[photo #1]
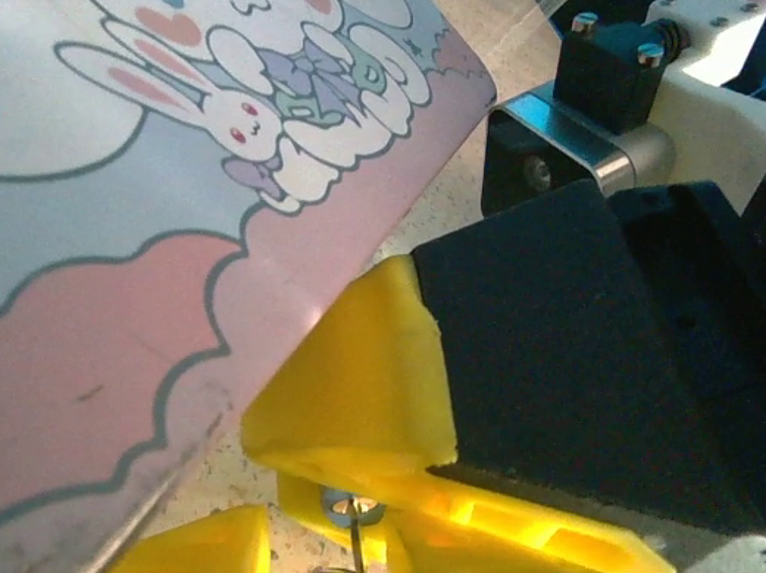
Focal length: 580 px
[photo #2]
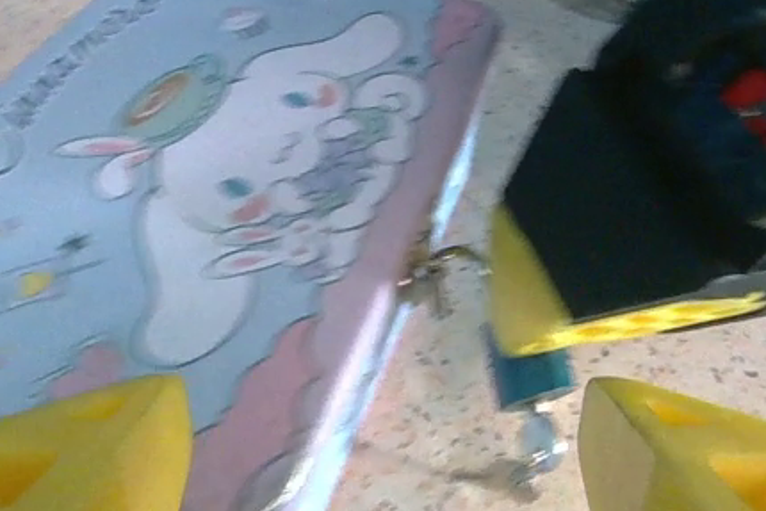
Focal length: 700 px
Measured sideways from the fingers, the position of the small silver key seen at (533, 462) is 1.7 in to the right.
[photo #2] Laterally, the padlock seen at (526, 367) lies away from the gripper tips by 1.5 in to the right.
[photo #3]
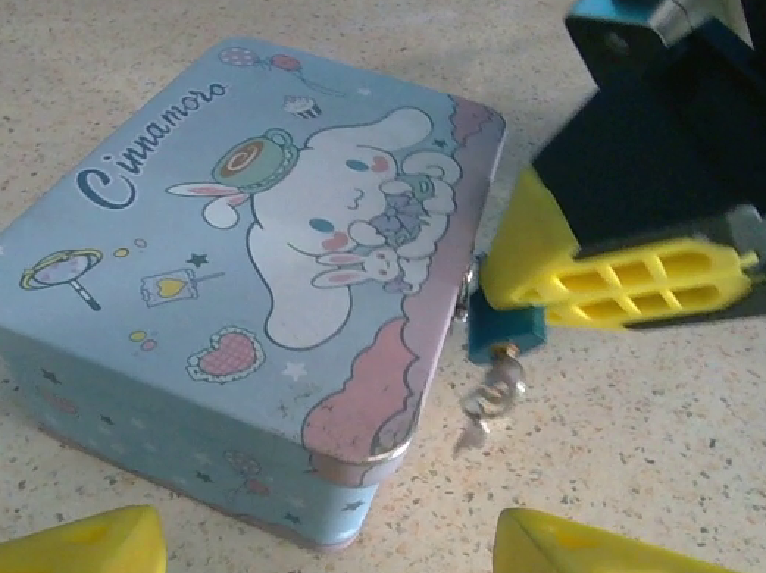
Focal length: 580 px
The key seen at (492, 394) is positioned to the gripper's right.
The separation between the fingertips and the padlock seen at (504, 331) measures 4.1 in.
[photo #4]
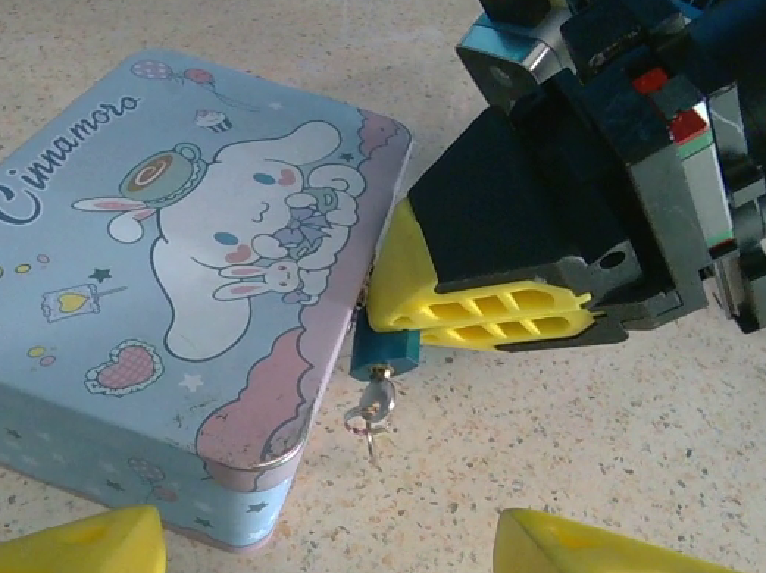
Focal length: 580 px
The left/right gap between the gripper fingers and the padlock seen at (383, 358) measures 0.7 in to the right.
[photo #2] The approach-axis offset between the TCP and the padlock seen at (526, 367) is 2.7 in.
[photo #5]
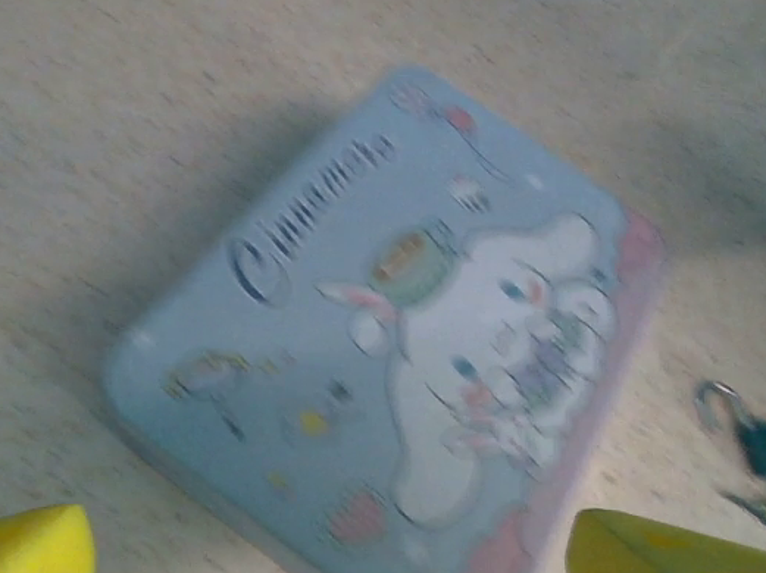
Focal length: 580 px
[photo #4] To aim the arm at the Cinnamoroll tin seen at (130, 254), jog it 2.4 in to the left and 0.5 in up.
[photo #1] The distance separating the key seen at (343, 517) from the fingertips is 0.9 in.
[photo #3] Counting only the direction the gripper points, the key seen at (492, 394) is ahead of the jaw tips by 3.4 in.
